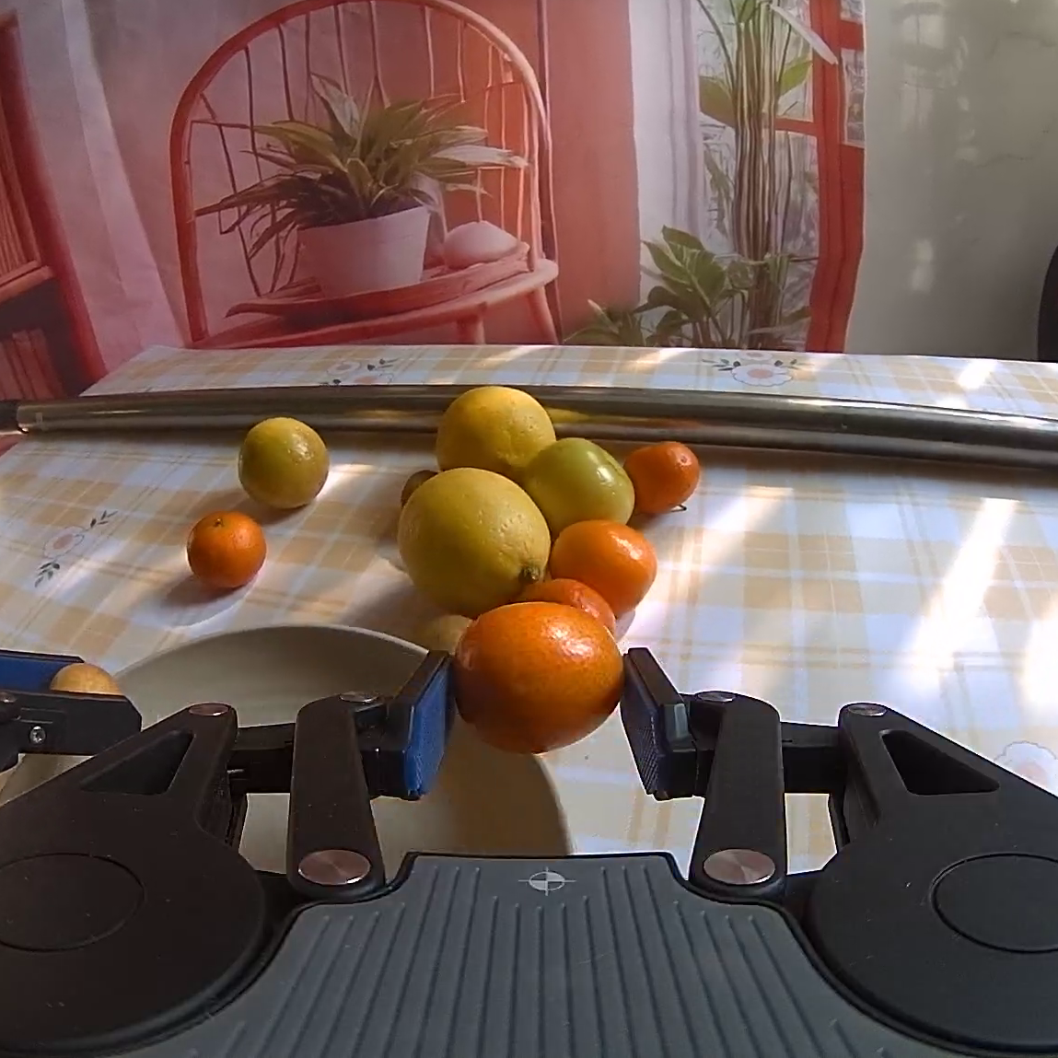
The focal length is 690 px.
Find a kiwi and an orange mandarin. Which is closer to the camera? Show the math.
Kiwi: pixel (83, 679), depth: about 17.7 cm
Orange mandarin: pixel (539, 677), depth: about 12.1 cm
Depths: 12.1 < 17.7
Answer: orange mandarin
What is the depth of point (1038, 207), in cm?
103.3
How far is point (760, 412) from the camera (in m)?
0.332
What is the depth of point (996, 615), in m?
0.233
